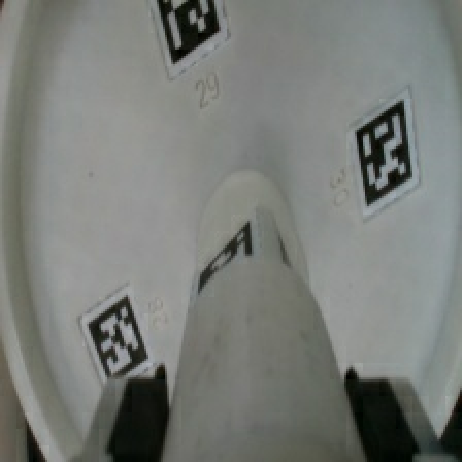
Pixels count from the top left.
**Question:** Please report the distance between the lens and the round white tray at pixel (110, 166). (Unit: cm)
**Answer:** 13.4cm

